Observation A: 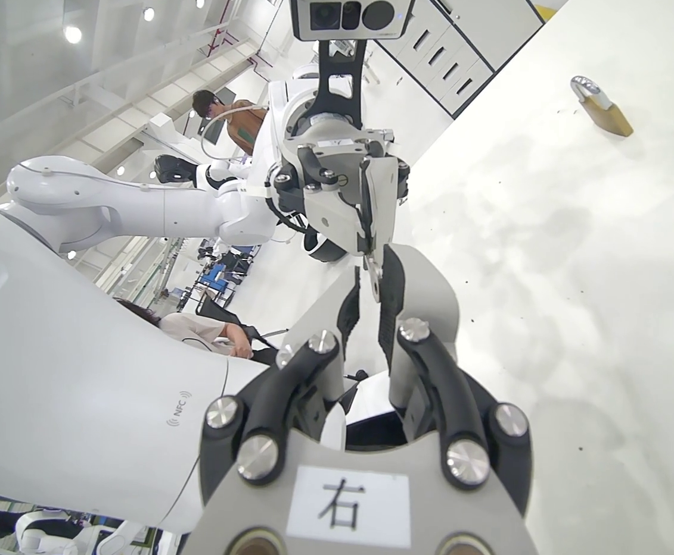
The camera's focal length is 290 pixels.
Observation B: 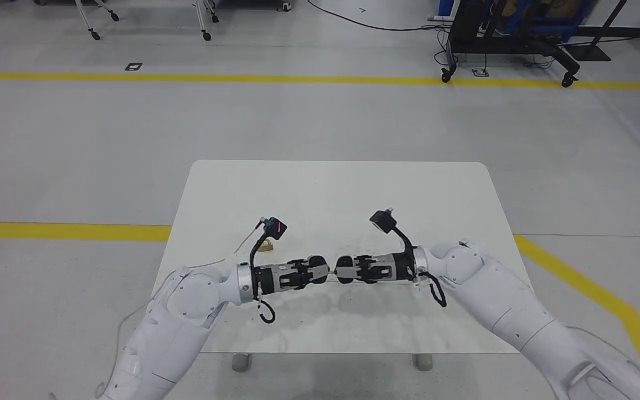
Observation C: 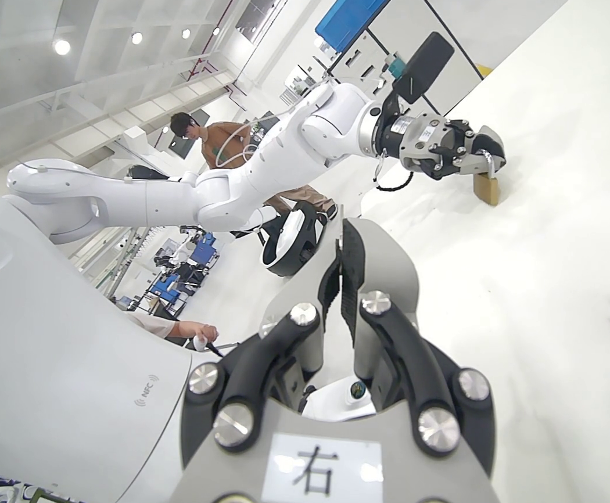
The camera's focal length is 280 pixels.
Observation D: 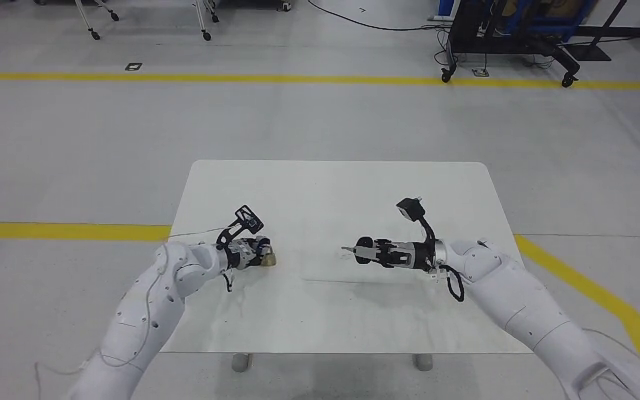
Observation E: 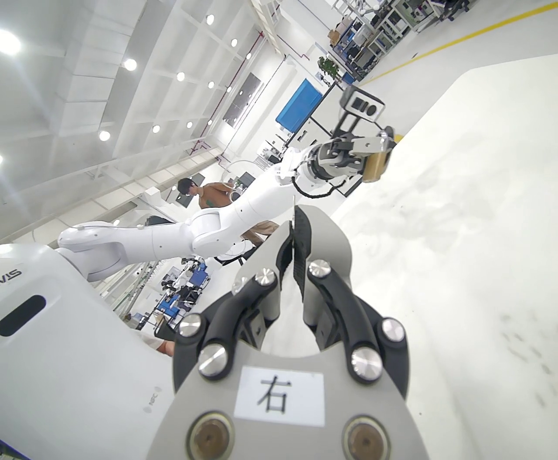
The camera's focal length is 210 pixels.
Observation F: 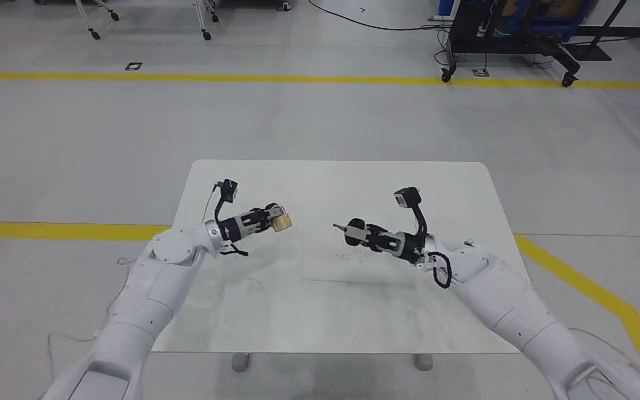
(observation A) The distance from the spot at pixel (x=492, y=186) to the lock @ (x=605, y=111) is 13.8 cm.
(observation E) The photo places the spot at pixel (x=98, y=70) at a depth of 282.7 cm.
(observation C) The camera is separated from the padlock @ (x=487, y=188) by 30.9 cm.
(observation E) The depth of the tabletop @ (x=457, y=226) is 28.0 cm.
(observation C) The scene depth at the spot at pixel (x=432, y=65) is 25.4 cm.
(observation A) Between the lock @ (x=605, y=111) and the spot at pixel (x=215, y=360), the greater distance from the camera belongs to the spot at pixel (x=215, y=360).
